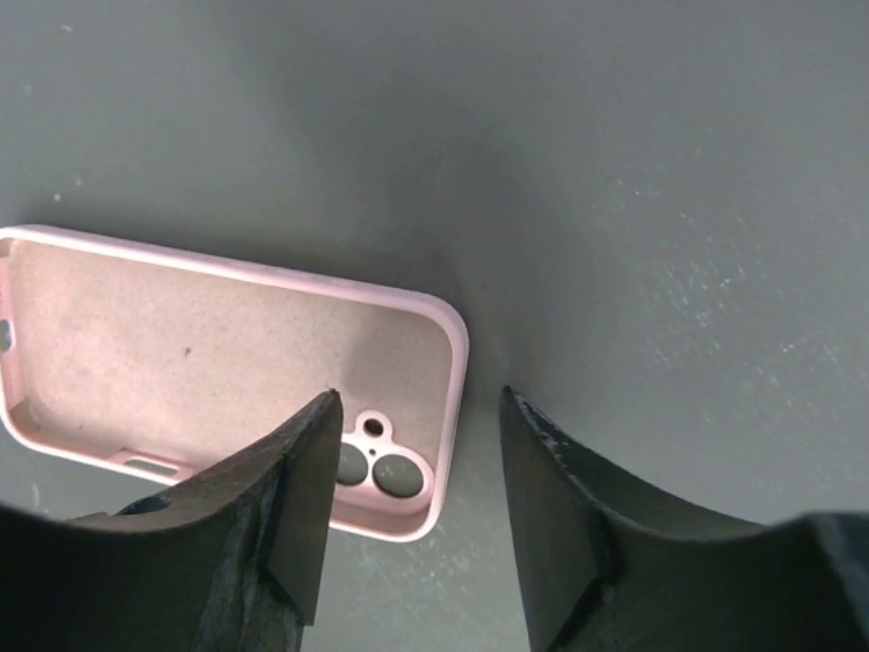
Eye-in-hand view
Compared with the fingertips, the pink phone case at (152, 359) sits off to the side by 87 millimetres to the left.
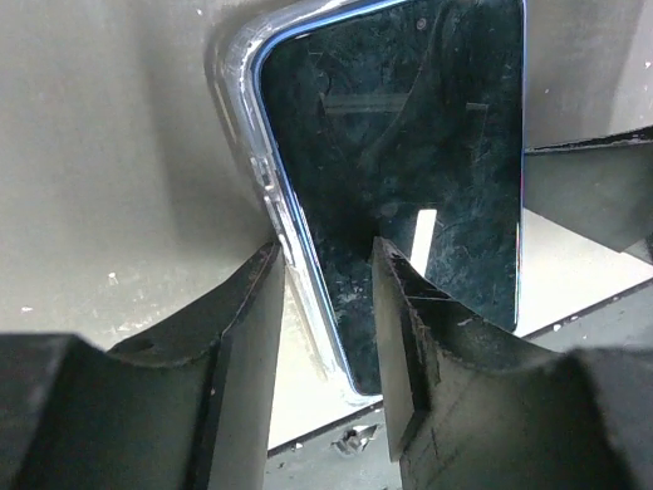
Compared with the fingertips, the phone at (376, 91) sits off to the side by 12 millimetres to the right.
